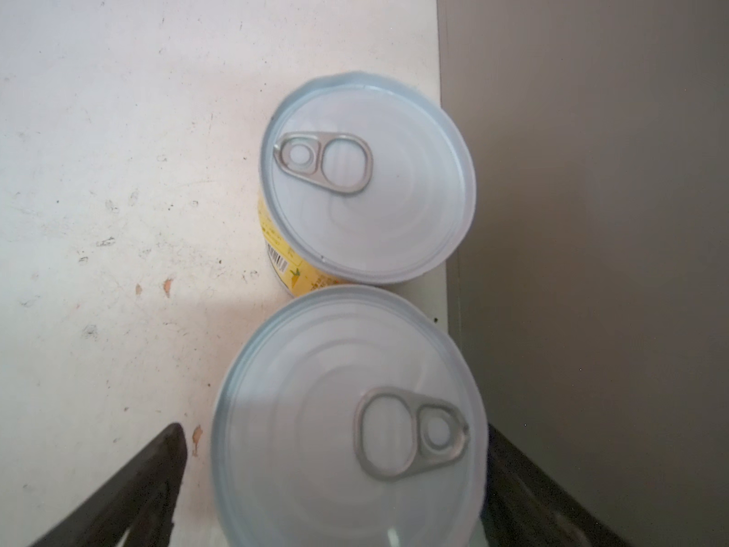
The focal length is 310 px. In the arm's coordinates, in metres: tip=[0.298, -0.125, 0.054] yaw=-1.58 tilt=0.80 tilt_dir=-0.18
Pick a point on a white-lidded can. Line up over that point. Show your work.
White-lidded can: pixel (312, 379)
Spot straight below the gripper: (323, 445)
Gap right in the picture ≈ -0.007 m
Gap up in the picture ≈ 0.019 m
Picture right, in the arm's axes = (cos(yaw), sin(yaw)) = (cos(-1.58), sin(-1.58)) = (-0.009, -1.000)
Picture up, in the arm's axes = (-sin(yaw), cos(yaw)) = (1.000, -0.009)
Move = gap right × picture right + gap up × picture up = -0.007 × (-0.009, -1.000) + 0.019 × (1.000, -0.009) = (0.019, 0.007) m
New position = tip + move = (0.298, -0.125) + (0.019, 0.007) = (0.317, -0.118) m
Distance to move = √(0.019² + 0.007²) = 0.02025 m
Lined up before the move (within 0.02 m)? 0.02025 ≥ 0.02, so no
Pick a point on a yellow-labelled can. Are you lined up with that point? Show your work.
Yellow-labelled can: pixel (369, 189)
Spot straight below the gripper: (323, 445)
Gap right in the picture ≈ 0.013 m
Gap up in the picture ≈ 0.075 m
Picture right, in the arm's axes = (cos(yaw), sin(yaw)) = (cos(-1.58), sin(-1.58)) = (-0.009, -1.000)
Picture up, in the arm's axes = (-sin(yaw), cos(yaw)) = (1.000, -0.009)
Move = gap right × picture right + gap up × picture up = 0.013 × (-0.009, -1.000) + 0.075 × (1.000, -0.009) = (0.075, -0.014) m
New position = tip + move = (0.298, -0.125) + (0.075, -0.014) = (0.373, -0.139) m
Distance to move = √(0.075² + (-0.014)²) = 0.076 m
Lined up (within 0.02 m)? 0.076 ≥ 0.02, so no
